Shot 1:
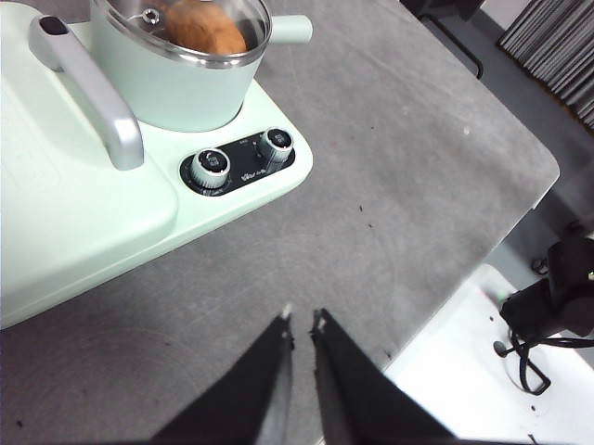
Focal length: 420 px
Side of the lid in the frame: left.
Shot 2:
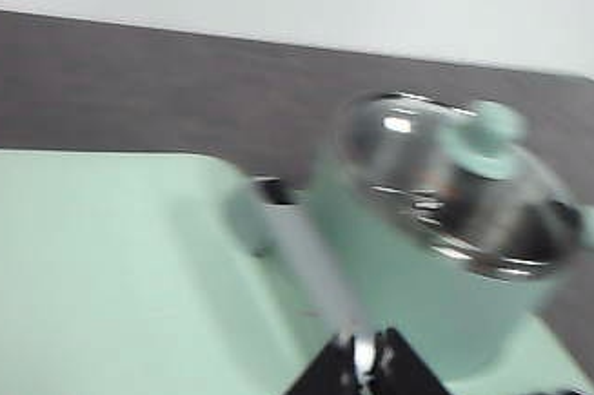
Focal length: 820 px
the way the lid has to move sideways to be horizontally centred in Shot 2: left.
